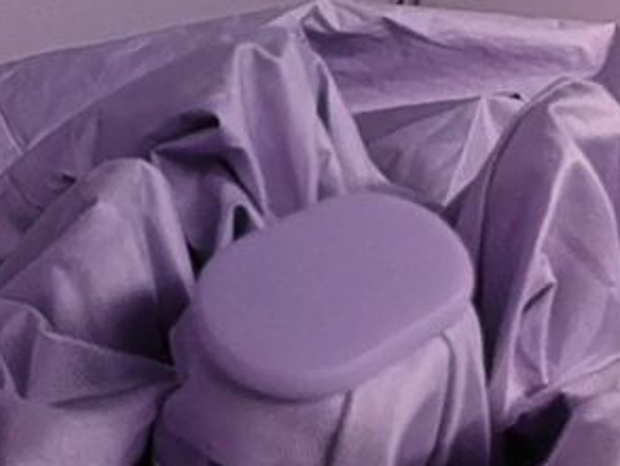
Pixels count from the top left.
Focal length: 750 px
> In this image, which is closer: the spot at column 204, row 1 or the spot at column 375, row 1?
spot at column 204, row 1
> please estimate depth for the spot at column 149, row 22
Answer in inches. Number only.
26.2
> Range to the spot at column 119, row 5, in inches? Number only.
24.9
